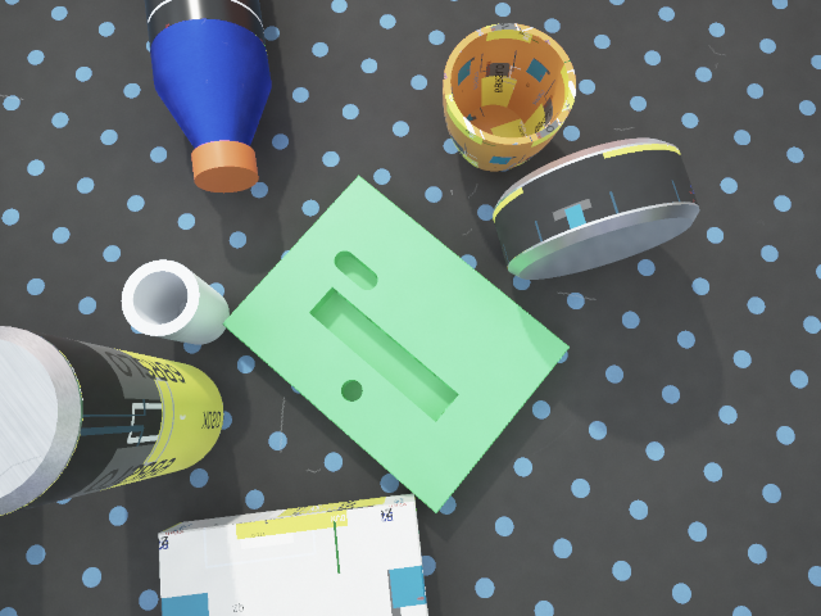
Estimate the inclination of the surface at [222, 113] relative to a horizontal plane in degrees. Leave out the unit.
32

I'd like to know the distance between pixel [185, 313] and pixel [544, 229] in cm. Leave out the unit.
15.6

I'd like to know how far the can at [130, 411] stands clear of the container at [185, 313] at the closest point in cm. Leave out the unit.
0.9

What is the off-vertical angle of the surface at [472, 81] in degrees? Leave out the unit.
13

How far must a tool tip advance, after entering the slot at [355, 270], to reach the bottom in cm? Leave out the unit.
1.0

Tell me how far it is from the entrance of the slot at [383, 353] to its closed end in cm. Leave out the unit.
1.2

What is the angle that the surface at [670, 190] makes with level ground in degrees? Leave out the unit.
25

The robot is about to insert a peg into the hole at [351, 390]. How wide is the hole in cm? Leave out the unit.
1.0

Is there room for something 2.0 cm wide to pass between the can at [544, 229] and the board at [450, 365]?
no

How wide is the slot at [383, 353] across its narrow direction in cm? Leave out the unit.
1.7

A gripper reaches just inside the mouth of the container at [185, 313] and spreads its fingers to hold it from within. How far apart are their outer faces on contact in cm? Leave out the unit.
2.4

